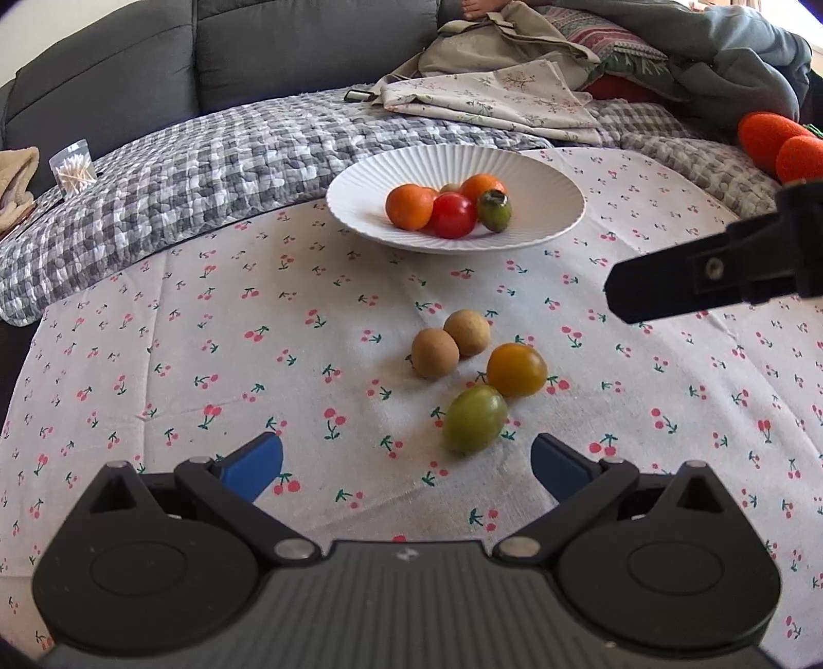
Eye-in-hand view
Answer: to be horizontally centred in the photo, the ribbed white plate at column 547, row 203 moves left.
The way the small brown fruit at column 435, row 356 must go, vertically in the frame, to land at the red tomato at column 452, row 219 is up.
the small brown fruit at column 435, row 356 is the destination; in depth from the camera, the ribbed white plate at column 547, row 203 goes closer
The ribbed white plate at column 547, row 203 reaches the red tomato at column 452, row 219 after moving, by the camera's directions, 8.7 cm left, 2.6 cm down and 1.7 cm back.
